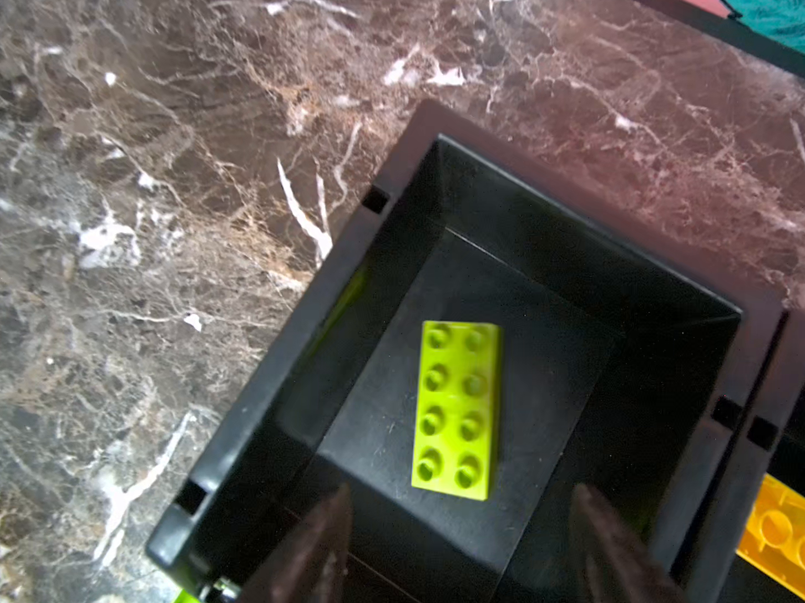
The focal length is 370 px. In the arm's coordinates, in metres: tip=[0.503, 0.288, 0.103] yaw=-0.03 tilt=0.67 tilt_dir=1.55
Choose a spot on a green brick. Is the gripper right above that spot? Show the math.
Green brick: pixel (457, 409)
Where the gripper would land: (454, 465)
Offset right in the picture: about 0.001 m
Offset up in the picture: about 0.019 m
Picture right, in the arm's axes = (cos(yaw), sin(yaw)) = (cos(-0.03), sin(-0.03)) = (1.000, -0.030)
Picture up, in the arm's axes = (-sin(yaw), cos(yaw)) = (0.030, 1.000)
Move = offset right * picture right + offset up * picture up = 0.001 * (1.000, -0.030) + 0.019 * (0.030, 1.000) = (0.002, 0.019) m
Goal = tip + move = (0.503, 0.288) + (0.002, 0.019) = (0.505, 0.307) m
Length of the move = sqrt(0.002^2 + 0.019^2) = 0.019 m
Lined up (within 0.02 m)? 0.019 < 0.02, so yes
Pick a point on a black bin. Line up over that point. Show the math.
Black bin: pixel (263, 387)
Where the gripper would land: (454, 465)
Offset right in the picture: about -0.052 m
Offset up in the picture: about 0.027 m
Picture right, in the arm's axes = (cos(yaw), sin(yaw)) = (cos(-0.03), sin(-0.03)) = (1.000, -0.030)
Picture up, in the arm's axes = (-sin(yaw), cos(yaw)) = (0.030, 1.000)
Move = offset right * picture right + offset up * picture up = -0.052 * (1.000, -0.030) + 0.027 * (0.030, 1.000) = (-0.051, 0.029) m
Goal = tip + move = (0.503, 0.288) + (-0.051, 0.029) = (0.452, 0.317) m
Length of the move = sqrt((-0.051)^2 + 0.029^2) = 0.059 m
Lined up already (within 0.02 m)? 0.059 >= 0.02, so no
